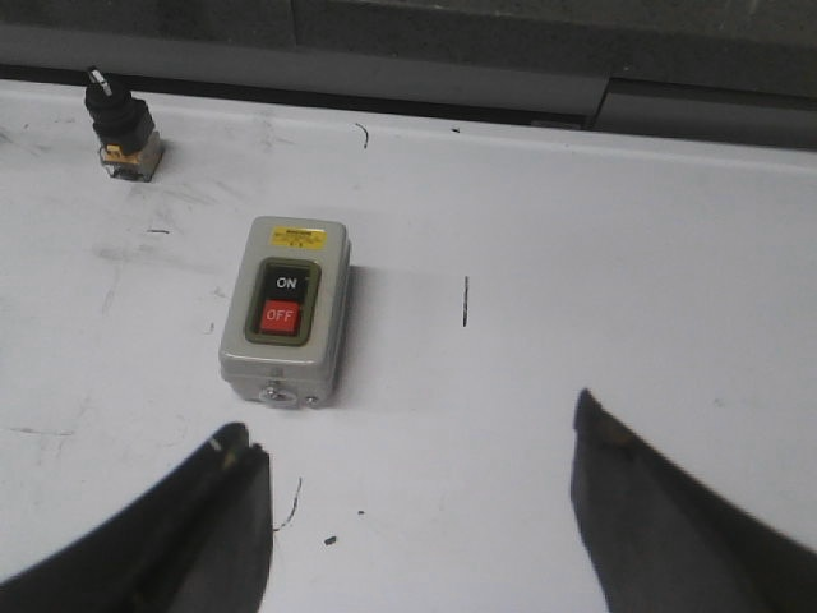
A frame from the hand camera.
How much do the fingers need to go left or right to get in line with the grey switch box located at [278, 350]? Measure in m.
0.068 metres to the left.

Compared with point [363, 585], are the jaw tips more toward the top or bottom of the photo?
Top.

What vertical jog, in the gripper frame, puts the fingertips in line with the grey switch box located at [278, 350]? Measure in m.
0.067 metres down.

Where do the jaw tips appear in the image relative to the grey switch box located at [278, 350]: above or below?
Below.

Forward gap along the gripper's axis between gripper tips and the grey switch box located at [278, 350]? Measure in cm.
Approx. 18.6 centimetres.

